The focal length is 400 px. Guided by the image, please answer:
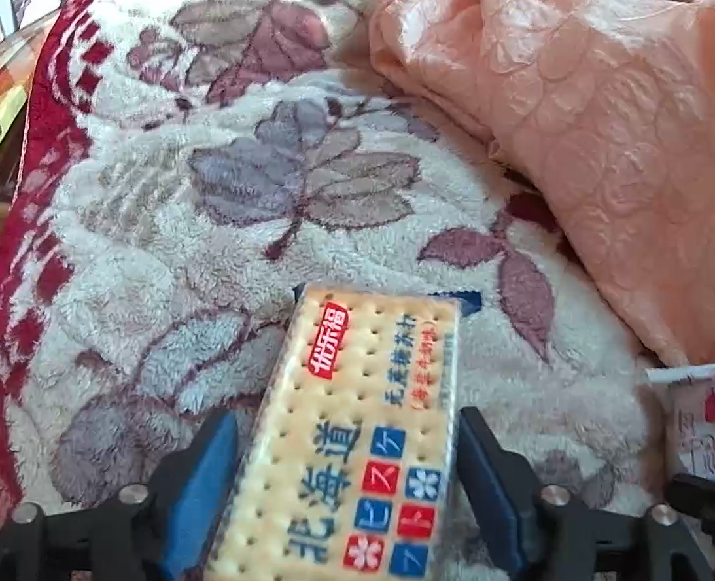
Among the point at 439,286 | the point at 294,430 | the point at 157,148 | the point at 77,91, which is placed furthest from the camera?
the point at 77,91

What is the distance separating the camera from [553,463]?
118 millimetres

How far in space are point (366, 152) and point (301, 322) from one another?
5.21 inches

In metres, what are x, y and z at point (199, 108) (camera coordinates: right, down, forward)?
(-0.121, -0.143, 0.273)

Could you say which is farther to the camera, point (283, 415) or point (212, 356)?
point (212, 356)

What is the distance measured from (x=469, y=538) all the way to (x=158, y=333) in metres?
0.141

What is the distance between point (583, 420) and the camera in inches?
5.05

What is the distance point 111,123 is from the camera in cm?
27.1

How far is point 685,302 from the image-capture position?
0.475 feet

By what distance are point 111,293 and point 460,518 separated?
17.3 centimetres

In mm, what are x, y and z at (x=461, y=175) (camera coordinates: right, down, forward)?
(58, -65, 214)

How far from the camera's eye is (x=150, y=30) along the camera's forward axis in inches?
10.26

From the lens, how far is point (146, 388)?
5.37 inches

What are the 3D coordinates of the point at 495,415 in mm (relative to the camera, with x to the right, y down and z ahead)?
(50, 44, 133)

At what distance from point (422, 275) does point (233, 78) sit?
9.78 inches

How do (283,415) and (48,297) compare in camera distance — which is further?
(48,297)

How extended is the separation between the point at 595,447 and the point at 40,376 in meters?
0.238

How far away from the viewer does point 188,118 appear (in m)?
0.253

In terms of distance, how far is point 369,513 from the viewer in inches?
3.48

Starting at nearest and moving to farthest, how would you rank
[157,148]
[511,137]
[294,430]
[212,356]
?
[294,430] → [212,356] → [511,137] → [157,148]

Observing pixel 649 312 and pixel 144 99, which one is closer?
pixel 649 312

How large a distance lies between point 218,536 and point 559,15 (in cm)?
30.5

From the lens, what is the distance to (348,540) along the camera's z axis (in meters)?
0.084
